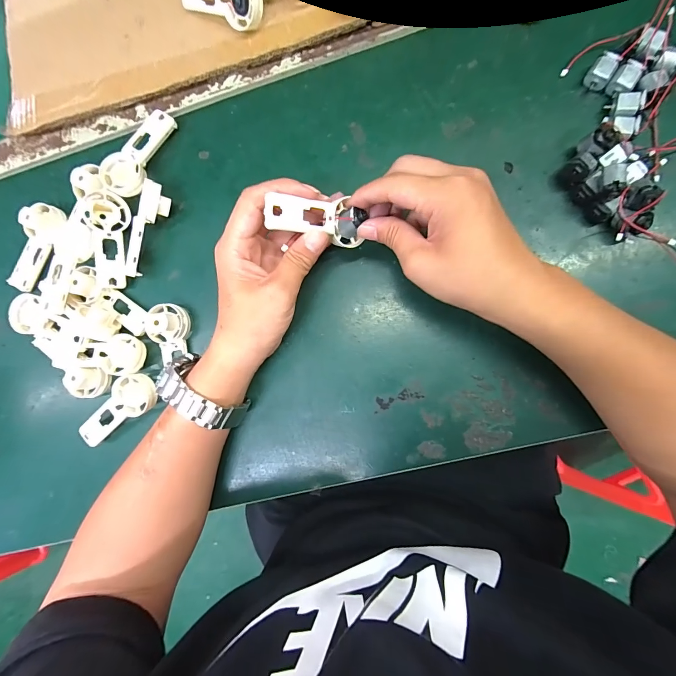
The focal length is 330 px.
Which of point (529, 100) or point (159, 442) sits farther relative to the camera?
point (529, 100)

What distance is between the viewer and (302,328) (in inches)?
12.78

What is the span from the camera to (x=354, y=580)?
277 mm

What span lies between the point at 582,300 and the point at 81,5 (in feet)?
1.850

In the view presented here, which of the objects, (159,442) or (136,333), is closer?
(159,442)

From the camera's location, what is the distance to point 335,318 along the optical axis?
32.0 centimetres

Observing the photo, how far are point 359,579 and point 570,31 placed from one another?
508mm

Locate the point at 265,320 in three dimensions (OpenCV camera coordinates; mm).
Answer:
(-54, -13, 250)

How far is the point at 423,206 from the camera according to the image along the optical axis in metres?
0.216

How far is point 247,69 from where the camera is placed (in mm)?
335

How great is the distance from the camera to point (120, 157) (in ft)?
1.094

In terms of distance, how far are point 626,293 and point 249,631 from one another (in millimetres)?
398

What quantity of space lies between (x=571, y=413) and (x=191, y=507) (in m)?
0.340

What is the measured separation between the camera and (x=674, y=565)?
0.739 feet

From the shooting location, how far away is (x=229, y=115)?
339 mm

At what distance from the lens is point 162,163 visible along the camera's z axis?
0.348m

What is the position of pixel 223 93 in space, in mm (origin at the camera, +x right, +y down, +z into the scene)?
(-117, -250, 341)

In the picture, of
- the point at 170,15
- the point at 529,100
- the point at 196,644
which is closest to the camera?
the point at 196,644

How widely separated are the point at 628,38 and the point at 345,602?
51.6cm

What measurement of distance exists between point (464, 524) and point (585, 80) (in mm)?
445

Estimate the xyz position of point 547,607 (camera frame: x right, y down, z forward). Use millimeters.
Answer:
(138, 177, 220)

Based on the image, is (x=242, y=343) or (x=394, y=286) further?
(x=394, y=286)

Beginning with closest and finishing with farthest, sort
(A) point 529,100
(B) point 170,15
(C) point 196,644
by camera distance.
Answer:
(C) point 196,644 < (A) point 529,100 < (B) point 170,15
